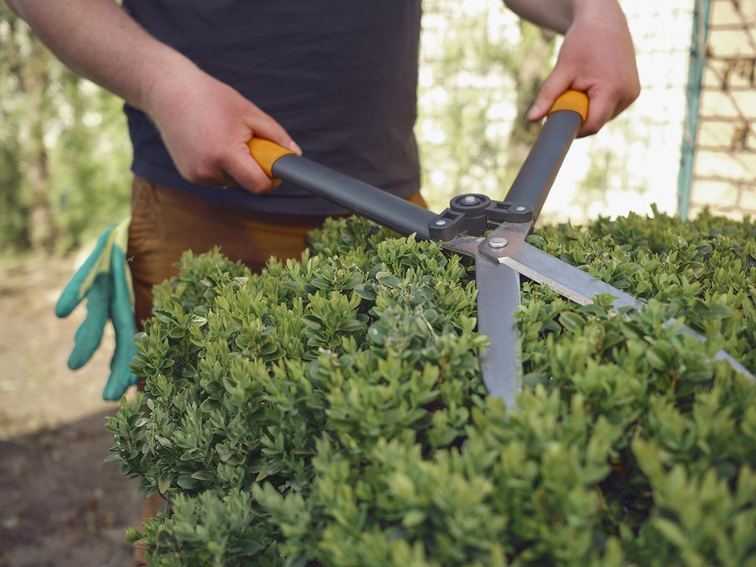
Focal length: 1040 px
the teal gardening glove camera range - 51.3 inches
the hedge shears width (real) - 11.2 inches
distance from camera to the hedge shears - 38.7 inches
